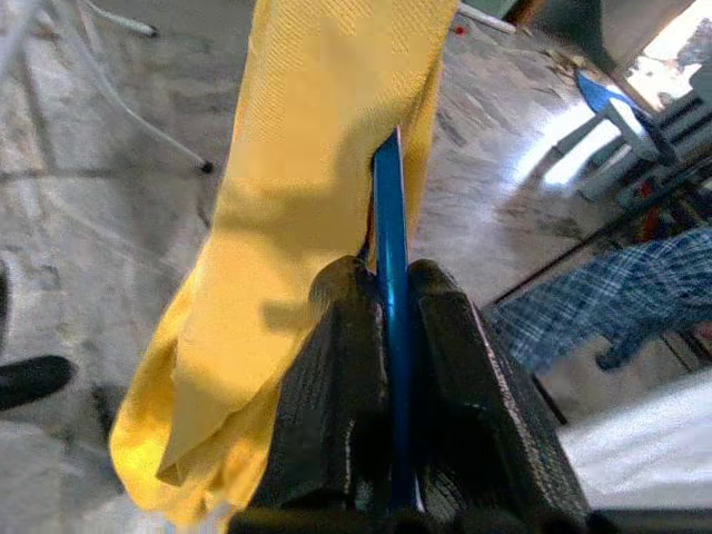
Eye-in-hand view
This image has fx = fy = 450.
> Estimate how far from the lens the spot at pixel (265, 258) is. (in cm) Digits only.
13
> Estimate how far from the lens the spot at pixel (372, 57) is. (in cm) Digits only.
9
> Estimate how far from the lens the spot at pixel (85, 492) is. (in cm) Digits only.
65
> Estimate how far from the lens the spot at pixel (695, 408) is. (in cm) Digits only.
43
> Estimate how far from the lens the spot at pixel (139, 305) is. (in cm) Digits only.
82
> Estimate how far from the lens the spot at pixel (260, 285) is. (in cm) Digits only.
13
